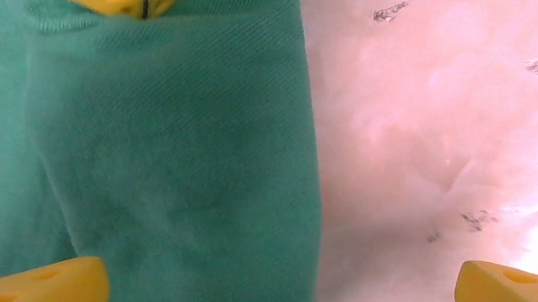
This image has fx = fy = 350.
Looking through the camera, the green cloth near 220,248 is about 11.9 cm away.
Centering the tool tip on the green cloth near 220,248 calls for a sideways translation of 2.1 cm left.
